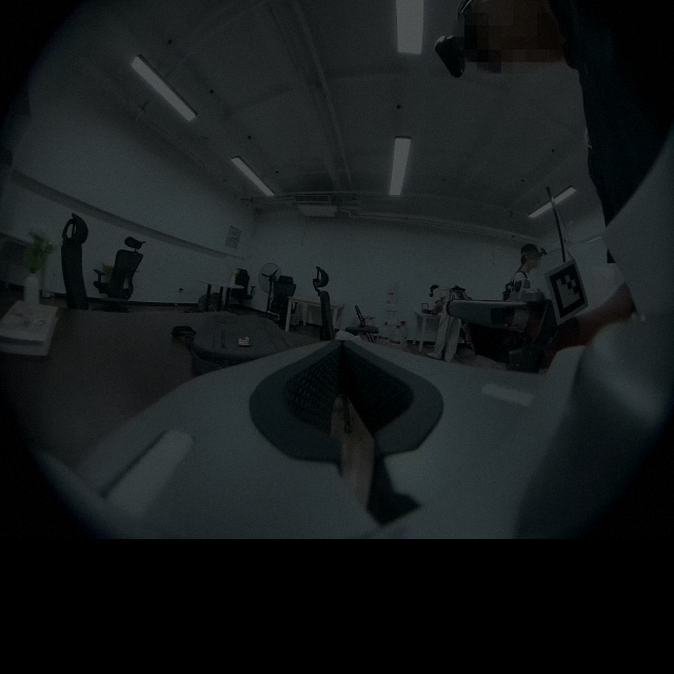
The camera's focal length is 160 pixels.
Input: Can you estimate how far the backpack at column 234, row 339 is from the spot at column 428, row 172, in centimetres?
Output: 371 centimetres
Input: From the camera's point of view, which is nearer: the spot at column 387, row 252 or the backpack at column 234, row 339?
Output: Going with the backpack at column 234, row 339.
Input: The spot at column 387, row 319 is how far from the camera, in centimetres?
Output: Somewhere near 319 centimetres.
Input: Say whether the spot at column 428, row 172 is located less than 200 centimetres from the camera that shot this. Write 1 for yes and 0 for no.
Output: 0
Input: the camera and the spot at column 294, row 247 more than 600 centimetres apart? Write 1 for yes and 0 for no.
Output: 0
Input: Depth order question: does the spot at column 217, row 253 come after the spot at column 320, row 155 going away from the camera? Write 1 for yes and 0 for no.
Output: 1
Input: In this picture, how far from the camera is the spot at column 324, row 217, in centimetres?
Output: I'd estimate 414 centimetres.
